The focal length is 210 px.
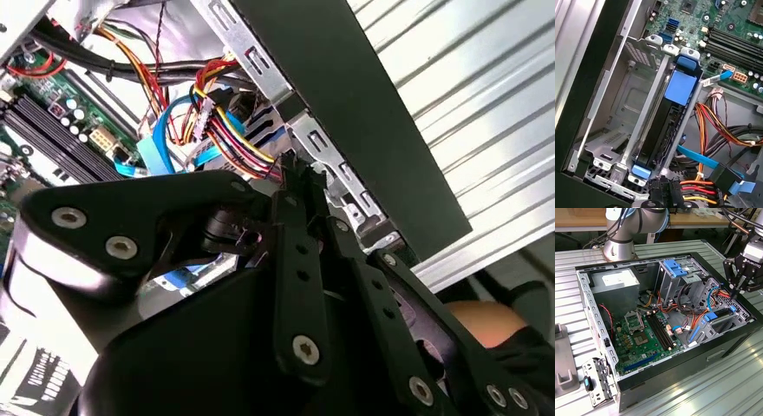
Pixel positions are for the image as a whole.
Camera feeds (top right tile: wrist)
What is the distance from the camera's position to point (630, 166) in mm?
195

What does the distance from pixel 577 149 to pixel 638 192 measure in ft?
0.216

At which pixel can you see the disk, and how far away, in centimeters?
[658, 132], 19.5 centimeters

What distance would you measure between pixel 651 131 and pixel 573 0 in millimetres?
288

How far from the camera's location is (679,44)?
329 mm

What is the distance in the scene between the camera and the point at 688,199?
0.533ft

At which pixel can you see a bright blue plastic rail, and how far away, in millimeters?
[682, 88], 190 millimeters

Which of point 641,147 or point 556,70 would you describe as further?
point 556,70

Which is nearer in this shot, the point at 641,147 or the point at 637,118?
the point at 641,147

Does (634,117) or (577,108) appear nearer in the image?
(577,108)

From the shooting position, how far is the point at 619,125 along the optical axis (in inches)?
13.60

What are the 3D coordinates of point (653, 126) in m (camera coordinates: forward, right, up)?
(0.195, -0.005, -0.021)

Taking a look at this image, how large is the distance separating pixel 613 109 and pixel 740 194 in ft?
0.800

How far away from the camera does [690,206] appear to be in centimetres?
11.2

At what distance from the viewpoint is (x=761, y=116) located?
33.8cm

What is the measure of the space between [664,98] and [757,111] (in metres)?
0.200

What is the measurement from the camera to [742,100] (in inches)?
13.26

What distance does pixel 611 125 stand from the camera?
0.345 metres

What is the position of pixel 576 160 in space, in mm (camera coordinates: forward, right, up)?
(183, -74, -50)
